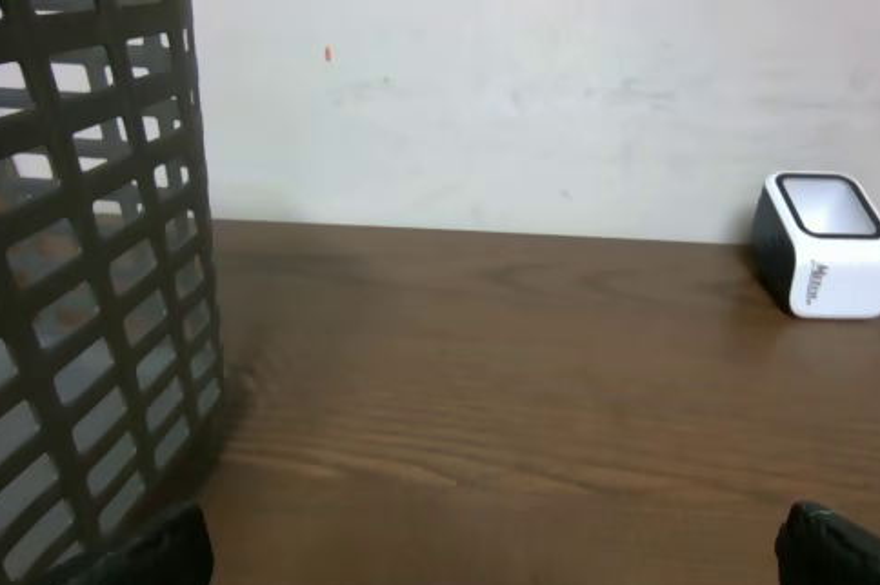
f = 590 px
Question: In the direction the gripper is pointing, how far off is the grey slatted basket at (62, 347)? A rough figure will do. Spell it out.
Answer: one hundred two millimetres

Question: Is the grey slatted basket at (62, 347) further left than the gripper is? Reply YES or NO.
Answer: YES

